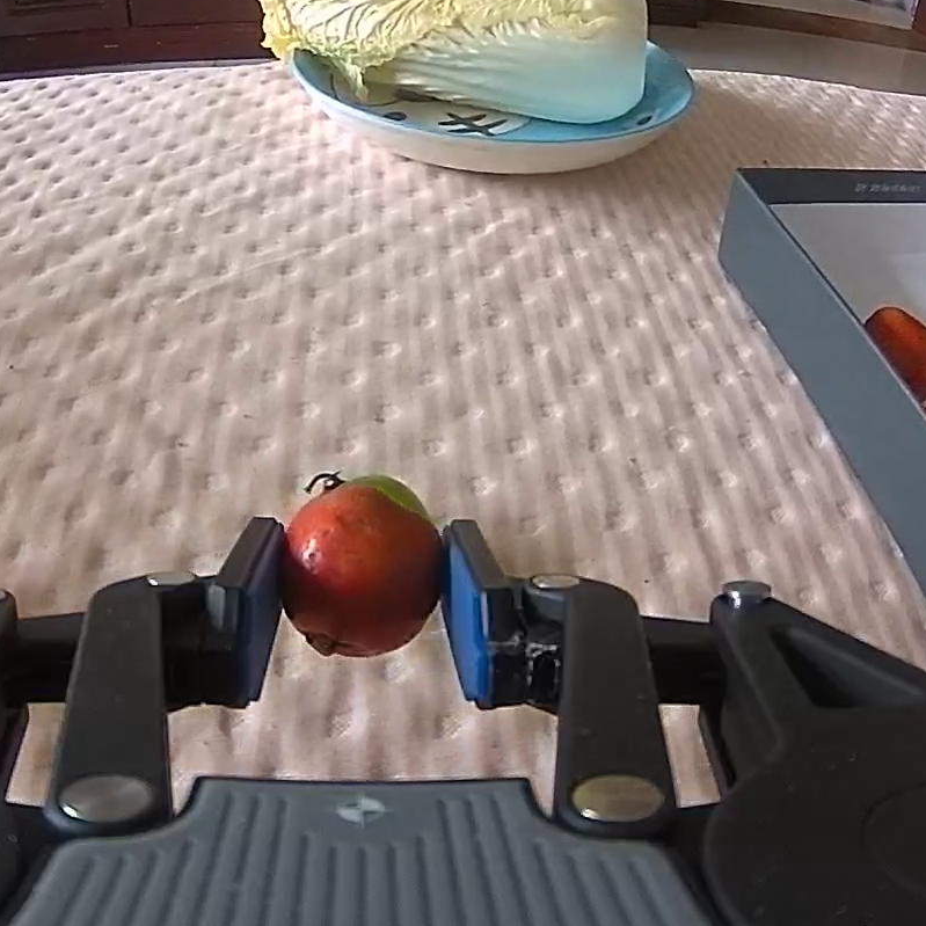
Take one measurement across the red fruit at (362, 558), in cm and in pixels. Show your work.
True size ≈ 3.0 cm
Endpoints: (358, 658), (367, 477)
Size in pixels = √((367 - 358)² + (658 - 477)²) = 181 px
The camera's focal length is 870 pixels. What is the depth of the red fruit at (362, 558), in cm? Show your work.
Distance = focal length × true size / size in pixels = 870 × 3.0 / 181 = 14.4 cm
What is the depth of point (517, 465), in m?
0.248
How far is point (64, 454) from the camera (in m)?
0.248
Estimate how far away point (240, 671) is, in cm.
10.4
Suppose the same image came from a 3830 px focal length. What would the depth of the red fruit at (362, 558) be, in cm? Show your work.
Distance = focal length × true size / size in pixels = 3830 × 3.0 / 181 = 63.5 cm
